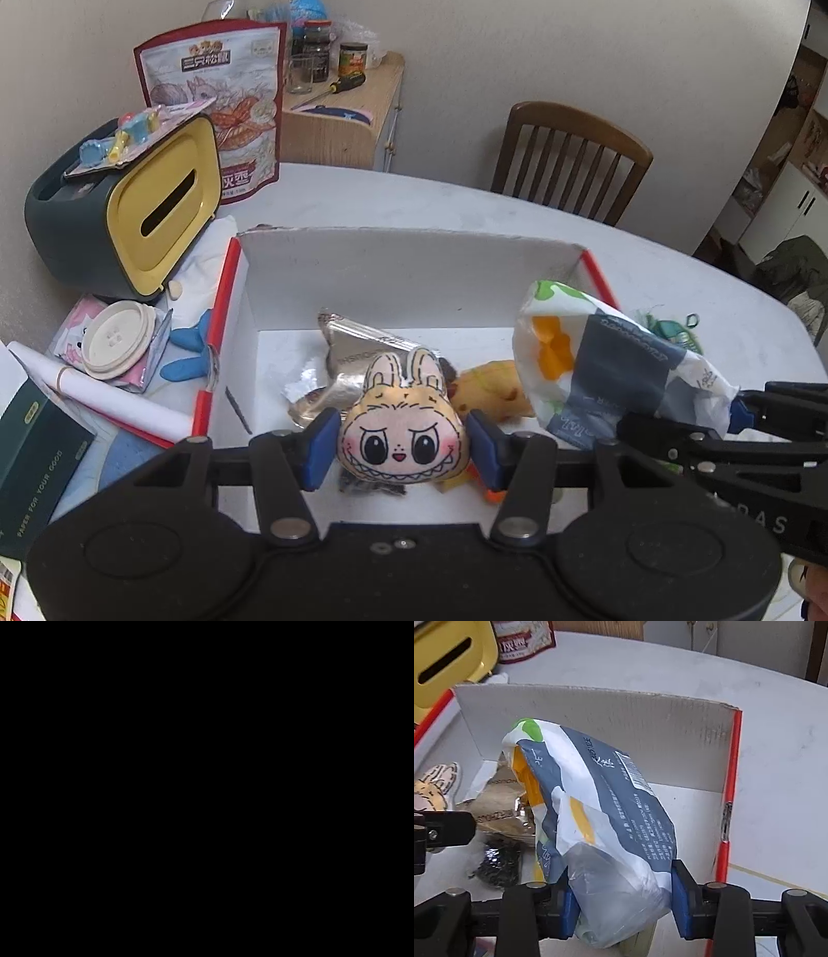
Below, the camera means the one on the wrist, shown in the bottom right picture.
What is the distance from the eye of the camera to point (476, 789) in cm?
38.1

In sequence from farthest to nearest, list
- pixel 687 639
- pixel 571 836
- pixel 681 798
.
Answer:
pixel 687 639 > pixel 681 798 > pixel 571 836

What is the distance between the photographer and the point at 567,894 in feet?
0.338

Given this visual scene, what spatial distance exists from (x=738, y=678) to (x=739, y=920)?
44.7cm

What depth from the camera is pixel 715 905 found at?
97 mm

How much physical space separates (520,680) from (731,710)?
1.143 feet

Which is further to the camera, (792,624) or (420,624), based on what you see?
(792,624)

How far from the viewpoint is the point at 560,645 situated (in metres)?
0.561

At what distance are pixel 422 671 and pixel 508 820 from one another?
26.0cm

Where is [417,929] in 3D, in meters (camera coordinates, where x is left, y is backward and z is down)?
(0.049, -0.074, 0.034)

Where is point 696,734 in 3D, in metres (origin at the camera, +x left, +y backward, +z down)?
(-0.062, -0.299, -0.045)

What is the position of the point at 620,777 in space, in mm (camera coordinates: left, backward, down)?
(0, -142, -4)

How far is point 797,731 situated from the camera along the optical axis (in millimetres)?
394

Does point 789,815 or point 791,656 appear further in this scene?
point 791,656

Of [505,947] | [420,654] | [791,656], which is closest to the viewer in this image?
[505,947]

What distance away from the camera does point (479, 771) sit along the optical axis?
39.7 centimetres

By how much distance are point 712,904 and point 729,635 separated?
3.803 ft

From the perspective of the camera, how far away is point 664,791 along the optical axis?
0.356 meters

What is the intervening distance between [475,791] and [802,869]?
1.107 feet

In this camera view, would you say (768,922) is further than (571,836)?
No

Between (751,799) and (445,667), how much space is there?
1.342 ft

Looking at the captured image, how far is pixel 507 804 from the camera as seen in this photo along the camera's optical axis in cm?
28.7

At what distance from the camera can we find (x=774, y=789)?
34.8cm
